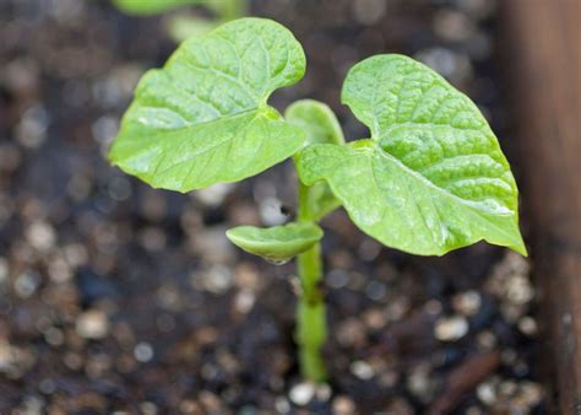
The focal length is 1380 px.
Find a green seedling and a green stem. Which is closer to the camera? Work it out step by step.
Green seedling: pixel (367, 177), depth ≈ 25.6 cm
Green stem: pixel (311, 305), depth ≈ 30.3 cm
Depths: 25.6 < 30.3
Closer to the camera: green seedling
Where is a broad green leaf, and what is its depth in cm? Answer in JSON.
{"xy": [418, 163], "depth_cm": 26.0}
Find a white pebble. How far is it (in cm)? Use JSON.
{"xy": [451, 328], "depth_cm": 33.1}
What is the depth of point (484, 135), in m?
0.258
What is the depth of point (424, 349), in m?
0.326
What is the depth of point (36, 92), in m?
0.406
